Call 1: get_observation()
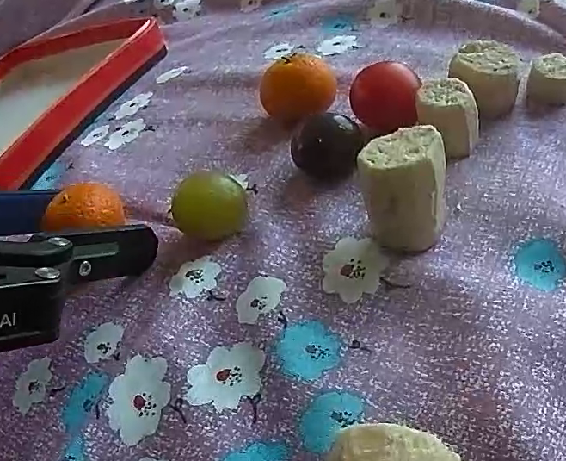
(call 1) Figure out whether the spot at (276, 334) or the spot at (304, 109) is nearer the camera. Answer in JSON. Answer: {"estimate": "spot at (276, 334)"}
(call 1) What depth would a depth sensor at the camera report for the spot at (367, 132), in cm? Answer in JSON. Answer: {"estimate_cm": 22.9}
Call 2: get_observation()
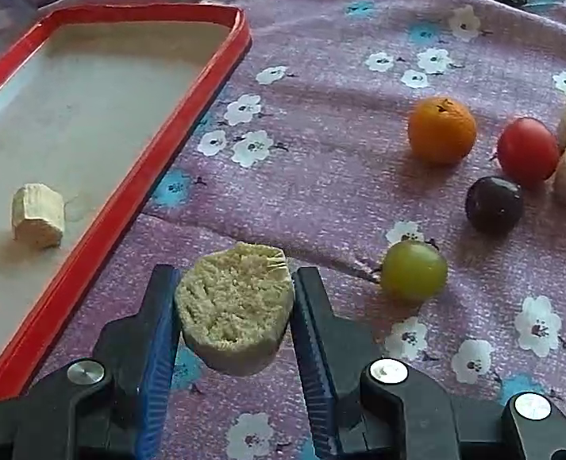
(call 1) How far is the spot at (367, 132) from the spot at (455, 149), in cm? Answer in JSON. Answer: {"estimate_cm": 4.2}
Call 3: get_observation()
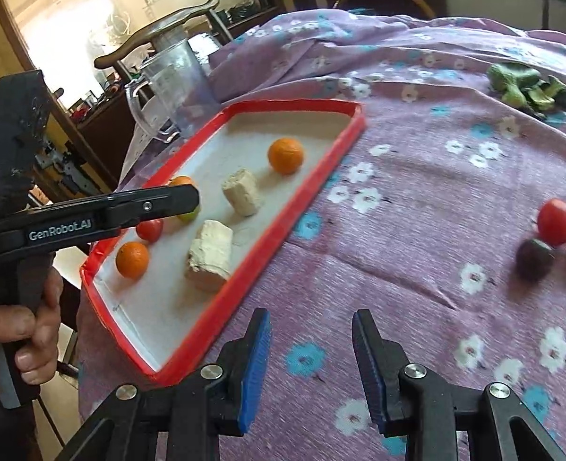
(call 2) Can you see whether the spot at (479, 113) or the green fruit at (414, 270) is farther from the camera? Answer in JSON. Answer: {"estimate": "spot at (479, 113)"}
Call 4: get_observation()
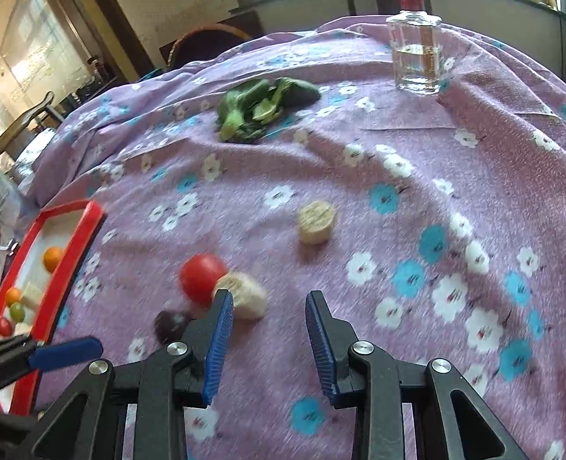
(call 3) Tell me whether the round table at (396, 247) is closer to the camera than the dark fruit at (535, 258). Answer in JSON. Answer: {"estimate": false}
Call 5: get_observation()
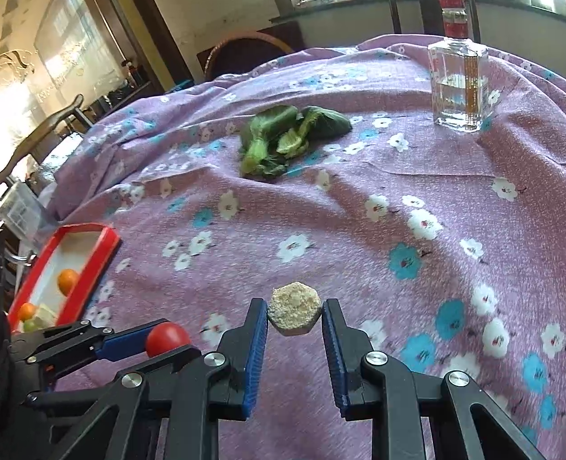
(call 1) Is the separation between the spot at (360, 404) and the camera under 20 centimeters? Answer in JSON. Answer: {"estimate": true}
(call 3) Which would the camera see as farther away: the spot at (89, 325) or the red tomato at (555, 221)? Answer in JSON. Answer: {"estimate": "spot at (89, 325)"}
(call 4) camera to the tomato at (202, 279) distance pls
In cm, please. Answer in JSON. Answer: {"estimate_cm": 15.4}
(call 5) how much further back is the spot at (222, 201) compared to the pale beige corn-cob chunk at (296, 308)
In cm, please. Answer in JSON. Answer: {"estimate_cm": 14.2}
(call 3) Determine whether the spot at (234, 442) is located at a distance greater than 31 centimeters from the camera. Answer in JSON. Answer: {"estimate": false}
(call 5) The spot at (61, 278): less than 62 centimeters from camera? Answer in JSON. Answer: {"estimate": true}
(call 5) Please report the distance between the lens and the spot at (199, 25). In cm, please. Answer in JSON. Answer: {"estimate_cm": 142.2}
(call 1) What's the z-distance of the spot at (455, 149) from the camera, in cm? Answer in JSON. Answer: {"estimate_cm": 20.4}
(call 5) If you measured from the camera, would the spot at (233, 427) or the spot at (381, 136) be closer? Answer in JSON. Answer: {"estimate": "spot at (233, 427)"}
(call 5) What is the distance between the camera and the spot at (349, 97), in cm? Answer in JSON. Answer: {"estimate_cm": 31.8}
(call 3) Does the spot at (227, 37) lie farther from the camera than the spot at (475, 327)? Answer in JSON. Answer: {"estimate": true}
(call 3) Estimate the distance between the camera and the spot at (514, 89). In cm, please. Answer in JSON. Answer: {"estimate_cm": 22.7}
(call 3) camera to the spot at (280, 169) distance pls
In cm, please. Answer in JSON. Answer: {"estimate_cm": 27.0}
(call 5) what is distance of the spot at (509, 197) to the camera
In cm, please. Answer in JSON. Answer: {"estimate_cm": 16.2}
